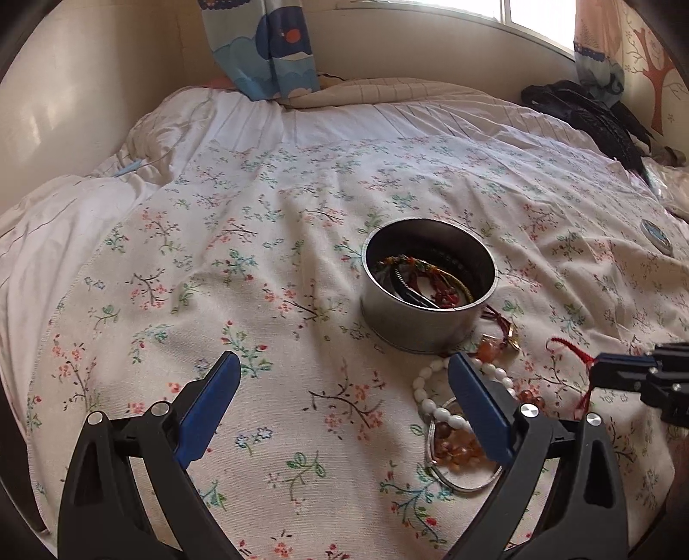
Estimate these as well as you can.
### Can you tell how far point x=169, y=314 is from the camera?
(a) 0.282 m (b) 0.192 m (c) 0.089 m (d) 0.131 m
(b) 0.192 m

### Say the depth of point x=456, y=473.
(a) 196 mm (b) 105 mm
(b) 105 mm

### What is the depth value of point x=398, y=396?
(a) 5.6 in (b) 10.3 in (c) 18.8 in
(a) 5.6 in

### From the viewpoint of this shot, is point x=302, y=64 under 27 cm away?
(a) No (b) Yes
(a) No

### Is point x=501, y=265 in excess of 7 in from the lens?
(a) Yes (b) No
(a) Yes

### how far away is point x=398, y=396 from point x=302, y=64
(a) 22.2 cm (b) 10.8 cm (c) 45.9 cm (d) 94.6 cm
(d) 94.6 cm

